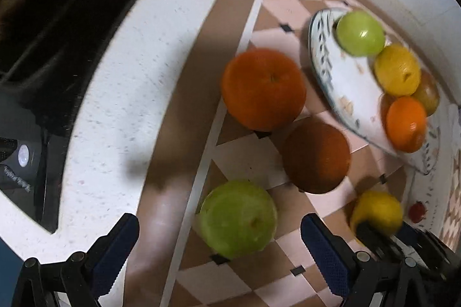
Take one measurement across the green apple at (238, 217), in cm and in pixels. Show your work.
True size ~ 4.9 cm
Edges: (200, 229), (275, 206)
Apparent size = sqrt((275 - 200)**2 + (229 - 206)**2) = 78 px
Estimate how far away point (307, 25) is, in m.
0.17
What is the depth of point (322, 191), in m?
0.12
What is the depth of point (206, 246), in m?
0.16
